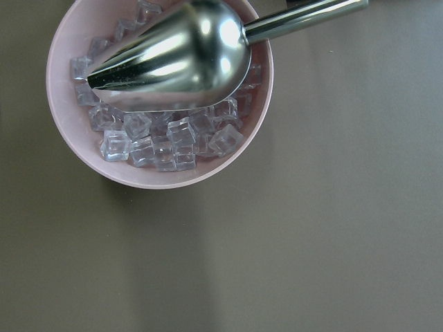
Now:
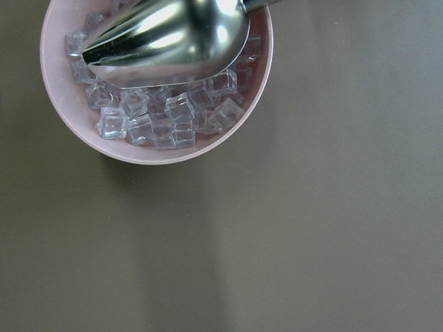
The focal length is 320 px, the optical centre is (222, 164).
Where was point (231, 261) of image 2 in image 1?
[228, 280]
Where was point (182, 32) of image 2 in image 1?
[186, 62]
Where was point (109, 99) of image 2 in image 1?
[111, 121]
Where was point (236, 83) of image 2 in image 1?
[236, 109]
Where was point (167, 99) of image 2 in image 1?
[169, 123]
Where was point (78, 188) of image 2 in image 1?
[77, 206]
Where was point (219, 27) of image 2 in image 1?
[222, 58]
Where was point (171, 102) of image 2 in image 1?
[173, 126]
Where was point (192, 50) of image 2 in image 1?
[195, 79]
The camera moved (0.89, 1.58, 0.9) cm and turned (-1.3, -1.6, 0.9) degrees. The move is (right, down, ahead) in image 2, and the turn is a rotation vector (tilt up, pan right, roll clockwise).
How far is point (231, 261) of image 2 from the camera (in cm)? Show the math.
Same point in image 1: (228, 280)
Lens distortion: small
With the camera's turn undone = (228, 280) rotated by (1.3, 1.6, -0.9) degrees = (239, 272)
Shift in y = 272 − 261 = 11 px
Pixels from centre = 272 − 164 = 108 px
Depth = (focal length × move down − pixels from centre × move ahead) / shift = (320 × 1.58 − 108 × 0.9) / 11 = (505.6 − 97.2) / 11 = 408.4 / 11 = 37.1 cm
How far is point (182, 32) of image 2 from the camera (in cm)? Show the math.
Same point in image 1: (186, 62)
Lens distortion: small
With the camera's turn undone = (186, 62) rotated by (1.3, 1.6, -0.9) degrees = (193, 55)
Shift in y = 55 − 32 = 23 px
Pixels from centre = 55 − 164 = -109 px
Depth = (focal length × move down − pixels from centre × move ahead) / shift = (320 × 1.58 − (-109) × 0.9) / 23 = (505.6 − (-98.1)) / 23 = 603.7 / 23 = 26.2 cm
